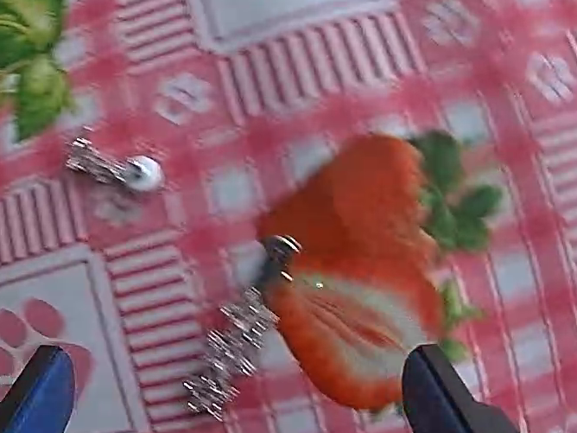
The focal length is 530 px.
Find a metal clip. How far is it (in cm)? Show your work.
Position in the image: (233, 346)
Opposite edges: (202, 413), (284, 237)
Size in pixels = √((284 - 202)² + (413 - 237)²) = 194 px
Real size ≈ 6.3 cm
Distance = focal length × real size / size in pixels = 530 × 6.3 / 194 = 17.2 cm
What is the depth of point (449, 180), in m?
0.16
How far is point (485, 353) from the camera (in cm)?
15.4
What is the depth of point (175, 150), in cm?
17.8
